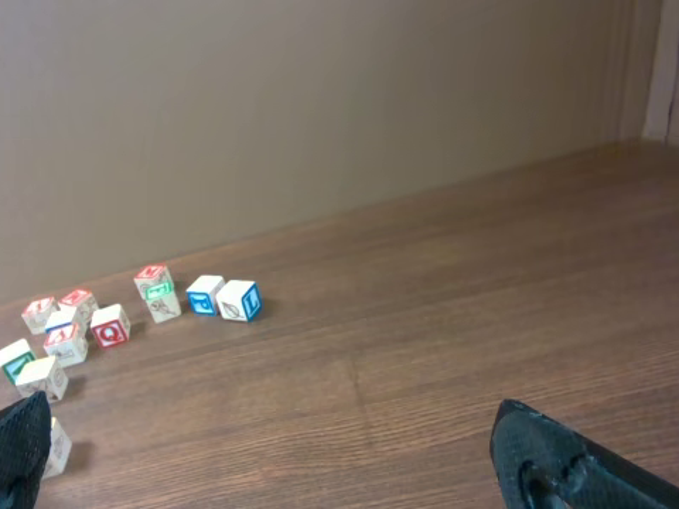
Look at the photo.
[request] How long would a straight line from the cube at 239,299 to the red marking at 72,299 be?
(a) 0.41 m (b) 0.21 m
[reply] (b) 0.21 m
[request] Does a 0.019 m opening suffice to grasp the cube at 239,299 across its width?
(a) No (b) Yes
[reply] (a) No
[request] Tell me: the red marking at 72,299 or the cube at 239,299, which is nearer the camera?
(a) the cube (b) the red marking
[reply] (a) the cube
